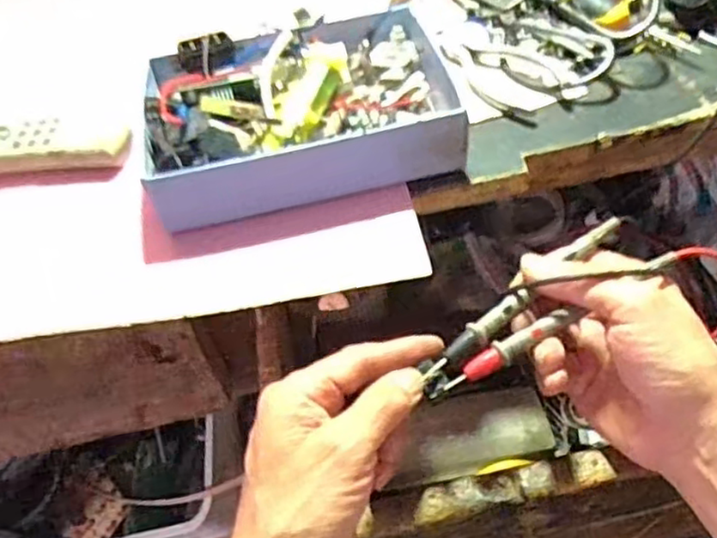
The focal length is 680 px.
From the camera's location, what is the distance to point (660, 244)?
20.24 inches

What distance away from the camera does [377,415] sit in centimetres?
32.1

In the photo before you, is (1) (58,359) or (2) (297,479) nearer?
(2) (297,479)

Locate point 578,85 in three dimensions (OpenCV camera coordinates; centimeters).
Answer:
(14.3, -11.9, 43.9)

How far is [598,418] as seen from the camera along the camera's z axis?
0.353 metres

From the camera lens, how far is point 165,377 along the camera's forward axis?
50.8 centimetres

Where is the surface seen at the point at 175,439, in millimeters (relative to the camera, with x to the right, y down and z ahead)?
(-227, 212, 855)

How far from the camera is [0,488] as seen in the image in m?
0.892

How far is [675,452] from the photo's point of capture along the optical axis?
1.056ft

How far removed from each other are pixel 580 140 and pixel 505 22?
0.128m

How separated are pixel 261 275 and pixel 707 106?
0.287 meters

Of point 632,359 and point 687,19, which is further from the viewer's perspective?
point 687,19

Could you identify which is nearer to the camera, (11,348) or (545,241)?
(11,348)

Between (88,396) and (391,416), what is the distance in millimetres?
289

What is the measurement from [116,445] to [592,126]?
27.08 inches

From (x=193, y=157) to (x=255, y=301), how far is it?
0.298ft

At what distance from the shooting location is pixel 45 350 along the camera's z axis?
0.470 metres

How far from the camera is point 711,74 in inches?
17.36

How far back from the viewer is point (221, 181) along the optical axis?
0.382 m

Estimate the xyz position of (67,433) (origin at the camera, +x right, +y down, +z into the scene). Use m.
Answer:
(-0.224, 0.127, 0.533)

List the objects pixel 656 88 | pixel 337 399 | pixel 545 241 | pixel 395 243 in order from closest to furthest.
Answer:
1. pixel 337 399
2. pixel 395 243
3. pixel 656 88
4. pixel 545 241

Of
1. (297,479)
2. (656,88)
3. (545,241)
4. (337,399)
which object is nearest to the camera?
(297,479)

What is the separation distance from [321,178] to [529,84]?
0.542ft
